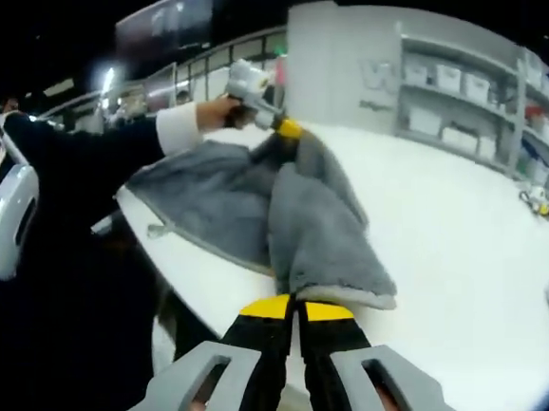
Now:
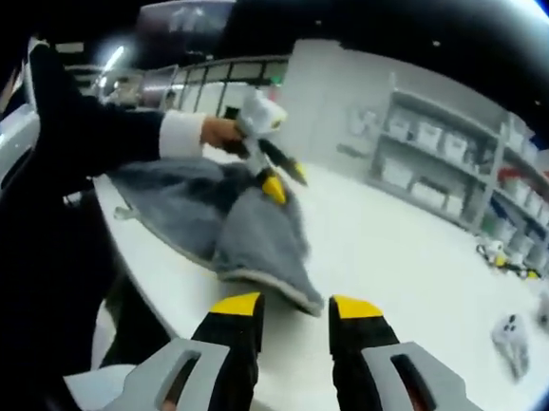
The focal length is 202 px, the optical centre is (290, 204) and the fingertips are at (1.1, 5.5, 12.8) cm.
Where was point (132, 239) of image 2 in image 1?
[173, 258]
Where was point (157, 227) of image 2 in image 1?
[199, 237]
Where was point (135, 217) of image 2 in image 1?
[172, 231]
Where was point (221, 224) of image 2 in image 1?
[267, 215]
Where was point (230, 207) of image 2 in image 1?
[270, 192]
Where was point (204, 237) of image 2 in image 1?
[253, 237]
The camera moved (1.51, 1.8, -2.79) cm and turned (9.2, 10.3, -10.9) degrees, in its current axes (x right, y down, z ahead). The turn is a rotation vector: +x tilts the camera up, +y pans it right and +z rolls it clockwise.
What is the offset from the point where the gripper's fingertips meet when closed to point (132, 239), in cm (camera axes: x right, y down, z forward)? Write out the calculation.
Match in image 1: (173, 258)
Lens distortion: too large to triangulate
Depth ≈ 18.9 cm
Right of the camera ≈ -19.4 cm
Down from the camera ≈ 4.3 cm
From the fingertips = (right, down, depth) - fingertips = (-19.4, 4.3, 18.9) - (1.1, 5.5, 12.8) = (-20.5, -1.2, 6.1) cm
Would the fingertips close on that exact spot? no
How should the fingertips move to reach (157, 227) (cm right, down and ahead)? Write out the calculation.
Match in image 1: (199, 237)
Lens distortion: too large to triangulate
Depth ≈ 22.5 cm
Right of the camera ≈ -17.7 cm
Down from the camera ≈ 3.0 cm
From the fingertips = (right, down, depth) - fingertips = (-17.7, 3.0, 22.5) - (1.1, 5.5, 12.8) = (-18.8, -2.5, 9.7) cm
Would the fingertips close on that exact spot? no
